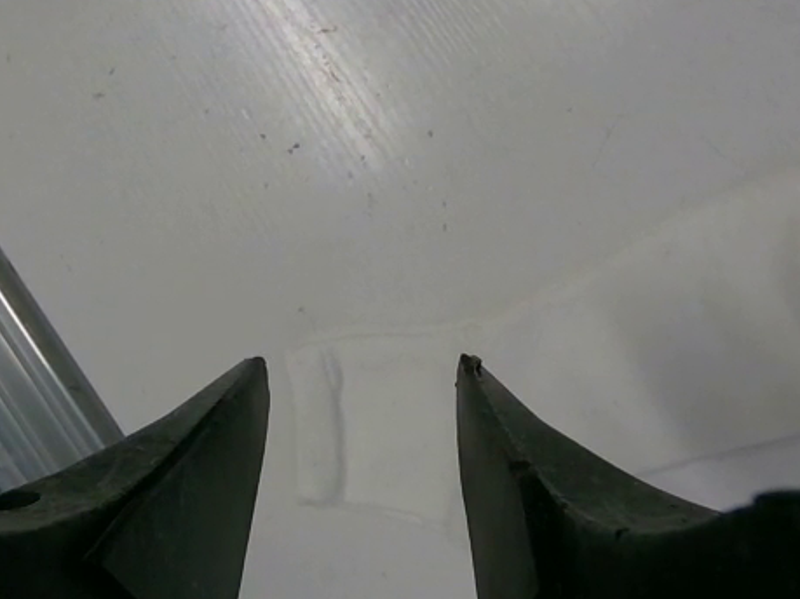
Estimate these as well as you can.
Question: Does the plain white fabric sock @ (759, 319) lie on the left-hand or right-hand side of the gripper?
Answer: right

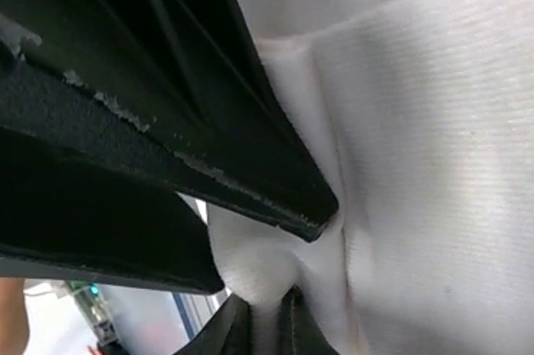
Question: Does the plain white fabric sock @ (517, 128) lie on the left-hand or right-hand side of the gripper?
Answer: right

